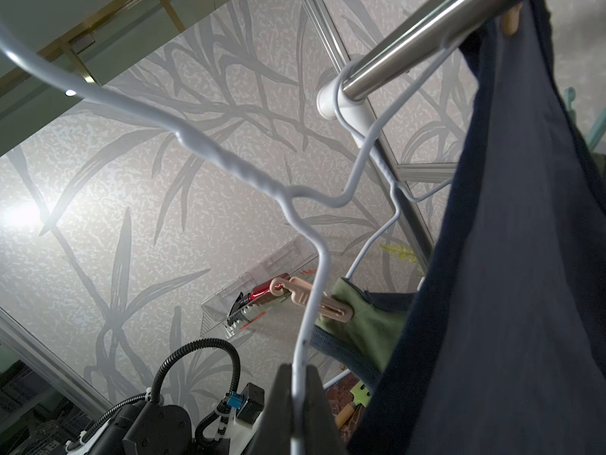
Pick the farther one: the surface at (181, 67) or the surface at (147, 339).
In terms of distance to the camera, between the surface at (181, 67) and the surface at (147, 339) the larger belongs to the surface at (147, 339).
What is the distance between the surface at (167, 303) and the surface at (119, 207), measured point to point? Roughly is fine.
Straight-line distance, the surface at (167, 303) to the surface at (119, 207): 262 mm.
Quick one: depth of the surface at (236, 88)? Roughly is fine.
Seen from the camera, the surface at (236, 88) lies at a depth of 621 mm.
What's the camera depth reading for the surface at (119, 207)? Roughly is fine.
The surface at (119, 207) has a depth from the camera of 611 mm.
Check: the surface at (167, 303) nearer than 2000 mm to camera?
yes
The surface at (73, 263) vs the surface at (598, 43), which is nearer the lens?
Comparing how far the surface at (73, 263) and the surface at (598, 43) are from the camera, the nearer is the surface at (598, 43).
